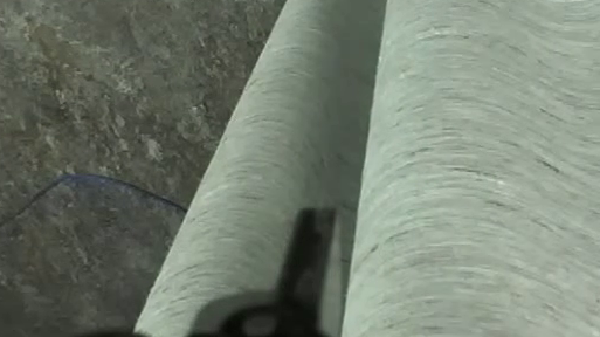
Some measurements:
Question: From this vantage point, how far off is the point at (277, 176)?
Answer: Looks like 61.1 centimetres.

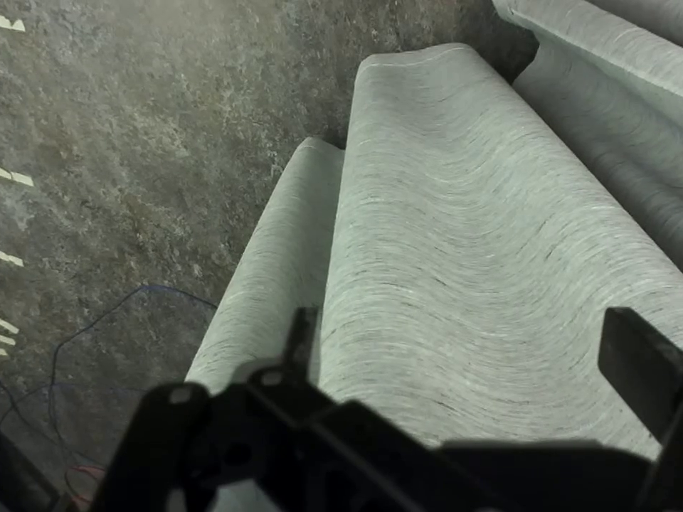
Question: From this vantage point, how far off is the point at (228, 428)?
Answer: Looks like 11.2 centimetres.

